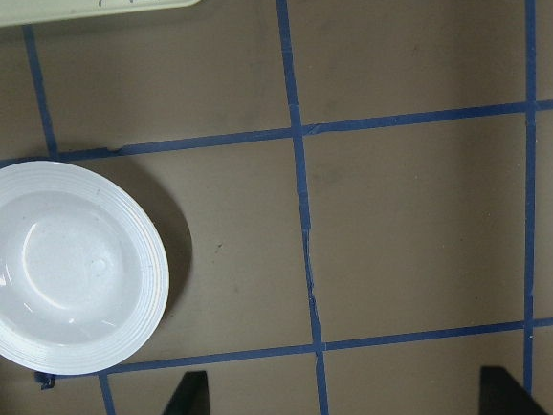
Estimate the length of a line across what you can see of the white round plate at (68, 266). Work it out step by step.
Real size: about 21.5 cm
Edge pixels: (84, 168), (84, 374)
Size in the image = 374 - 168 = 206 px
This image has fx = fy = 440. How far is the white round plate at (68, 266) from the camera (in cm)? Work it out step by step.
Distance from the camera = focal length * real size / size in the image = 440 * 21.5 / 206 = 45.9 cm
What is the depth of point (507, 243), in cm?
47.7
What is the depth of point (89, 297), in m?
0.47
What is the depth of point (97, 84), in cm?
43.0
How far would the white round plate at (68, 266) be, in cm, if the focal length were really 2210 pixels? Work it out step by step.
Distance from the camera = focal length * real size / size in the image = 2210 * 21.5 / 206 = 230.7 cm
